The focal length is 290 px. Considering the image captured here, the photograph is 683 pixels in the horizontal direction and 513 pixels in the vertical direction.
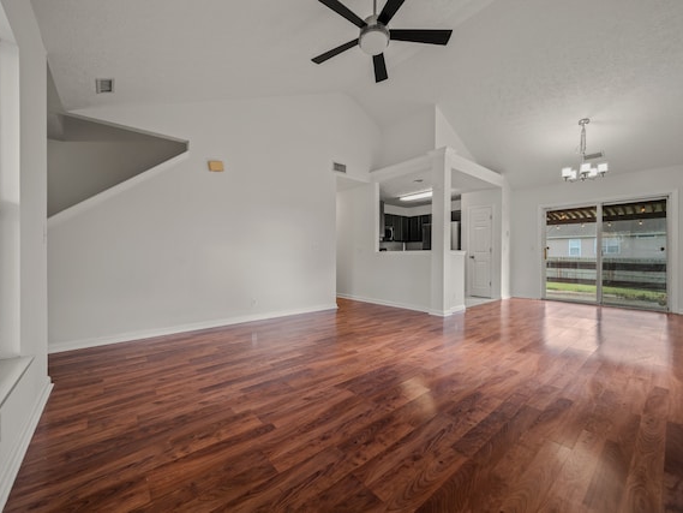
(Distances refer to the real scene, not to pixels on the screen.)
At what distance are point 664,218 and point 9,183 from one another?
858cm

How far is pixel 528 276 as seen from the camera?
681cm

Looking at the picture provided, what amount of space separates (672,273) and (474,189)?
357 cm

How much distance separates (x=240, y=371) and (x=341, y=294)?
4.26 m

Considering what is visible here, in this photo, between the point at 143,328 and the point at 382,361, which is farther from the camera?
the point at 143,328

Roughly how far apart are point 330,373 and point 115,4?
3192 mm

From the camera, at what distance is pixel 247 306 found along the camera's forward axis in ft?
13.9

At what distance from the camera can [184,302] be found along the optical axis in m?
3.66

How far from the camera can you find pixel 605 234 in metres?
6.13

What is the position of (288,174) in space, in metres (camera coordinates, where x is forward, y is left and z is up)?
(4.70, 0.88, 1.33)

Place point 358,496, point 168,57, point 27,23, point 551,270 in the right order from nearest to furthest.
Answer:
point 358,496 < point 27,23 < point 168,57 < point 551,270

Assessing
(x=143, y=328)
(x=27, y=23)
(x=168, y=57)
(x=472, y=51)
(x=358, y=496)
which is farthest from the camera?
(x=472, y=51)

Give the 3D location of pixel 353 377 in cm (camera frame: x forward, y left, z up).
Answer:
(236, -9, -98)

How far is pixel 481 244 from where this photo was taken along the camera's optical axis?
697 cm

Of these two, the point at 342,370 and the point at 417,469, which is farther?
the point at 342,370

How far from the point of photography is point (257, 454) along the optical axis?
4.71ft

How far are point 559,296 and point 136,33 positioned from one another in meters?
8.24

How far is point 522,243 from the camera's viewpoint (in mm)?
6892

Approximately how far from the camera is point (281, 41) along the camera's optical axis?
9.97 feet

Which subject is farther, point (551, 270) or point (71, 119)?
point (551, 270)

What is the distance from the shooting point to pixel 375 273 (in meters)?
5.92

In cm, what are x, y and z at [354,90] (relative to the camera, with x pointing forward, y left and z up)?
(538, -22, 305)

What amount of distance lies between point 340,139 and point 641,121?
4.61m
